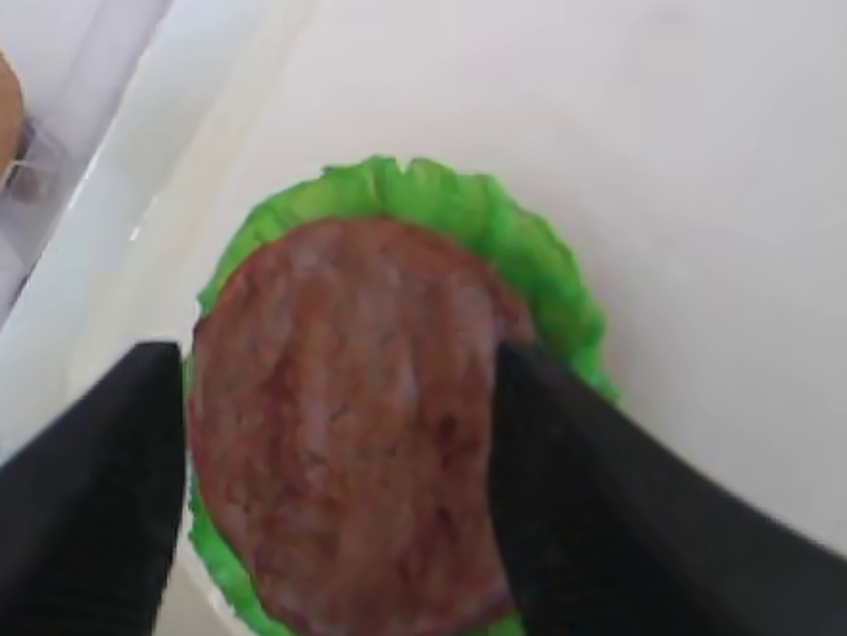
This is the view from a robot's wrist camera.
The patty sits ten centimetres from the gripper's fingertips.
